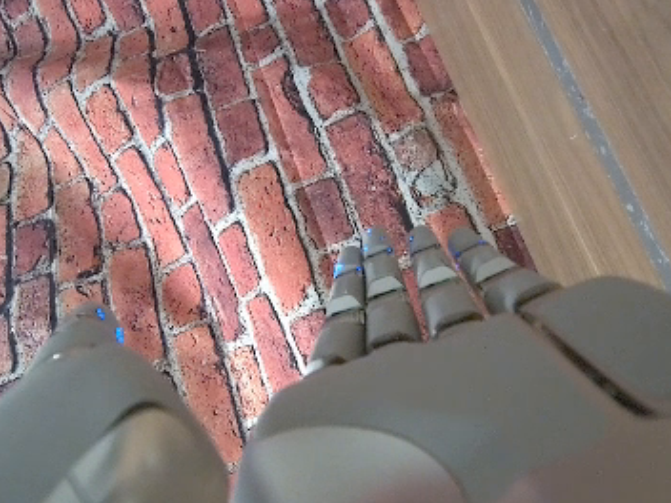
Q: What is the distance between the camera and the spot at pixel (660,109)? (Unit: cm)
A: It's about 21.2 cm away.
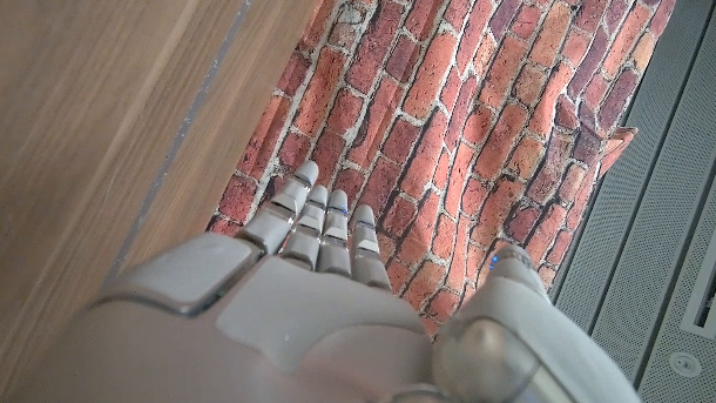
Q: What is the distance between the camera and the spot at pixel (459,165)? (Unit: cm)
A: It's about 66.7 cm away.
